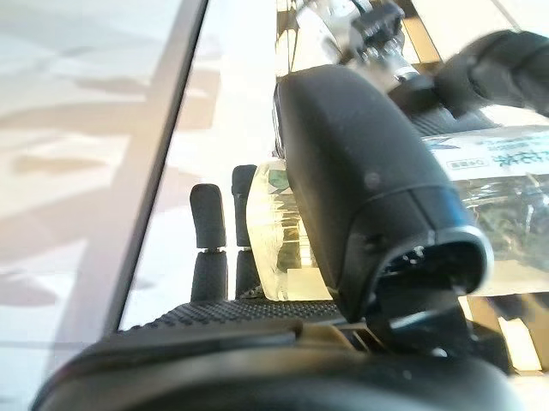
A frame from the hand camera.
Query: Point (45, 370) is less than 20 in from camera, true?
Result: yes
